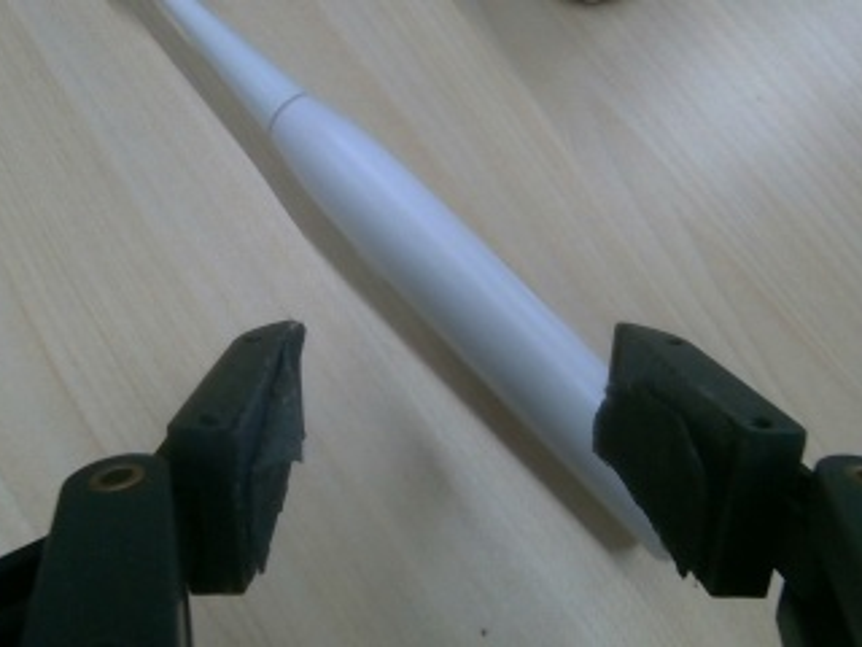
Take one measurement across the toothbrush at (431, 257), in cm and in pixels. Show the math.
Real size: about 2.4 cm
Endpoints: (398, 290), (464, 226)
Apparent size = sqrt((464 - 398)^2 + (290 - 226)^2) = 92 px
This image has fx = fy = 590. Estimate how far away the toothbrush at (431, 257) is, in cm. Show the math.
Depth = focal length * real size / apparent size = 590 * 2.4 / 92 = 15.4 cm
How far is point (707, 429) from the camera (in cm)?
7.3
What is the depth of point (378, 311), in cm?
16.3
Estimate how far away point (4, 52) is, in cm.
16.1
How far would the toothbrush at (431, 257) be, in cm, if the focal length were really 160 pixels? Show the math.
Depth = focal length * real size / apparent size = 160 * 2.4 / 92 = 4.2 cm
